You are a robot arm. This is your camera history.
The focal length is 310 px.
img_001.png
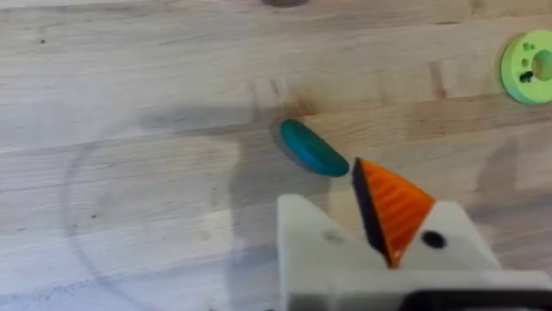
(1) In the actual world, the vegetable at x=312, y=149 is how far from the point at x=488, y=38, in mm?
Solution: 275mm
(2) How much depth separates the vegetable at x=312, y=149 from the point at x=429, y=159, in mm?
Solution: 57mm
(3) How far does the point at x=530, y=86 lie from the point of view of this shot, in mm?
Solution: 382mm
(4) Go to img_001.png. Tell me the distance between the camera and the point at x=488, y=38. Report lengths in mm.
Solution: 392mm
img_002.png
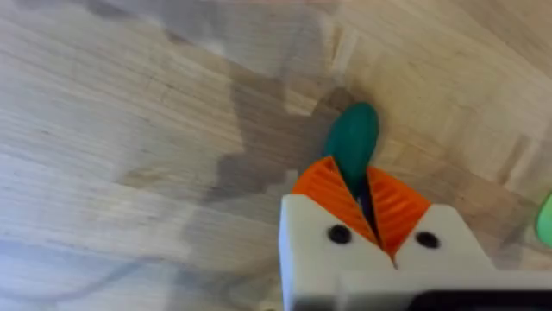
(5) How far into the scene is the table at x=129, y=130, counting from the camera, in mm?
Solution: 177mm
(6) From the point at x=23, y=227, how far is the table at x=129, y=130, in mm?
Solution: 84mm
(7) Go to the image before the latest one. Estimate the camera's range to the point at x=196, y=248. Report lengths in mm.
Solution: 343mm
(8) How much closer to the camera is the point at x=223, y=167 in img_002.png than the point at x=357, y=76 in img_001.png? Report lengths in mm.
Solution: 165mm
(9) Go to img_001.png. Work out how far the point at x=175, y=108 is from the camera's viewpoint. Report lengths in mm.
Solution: 333mm
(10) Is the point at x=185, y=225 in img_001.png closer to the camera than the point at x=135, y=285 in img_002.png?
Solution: Nope
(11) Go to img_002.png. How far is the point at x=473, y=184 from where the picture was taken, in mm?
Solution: 269mm
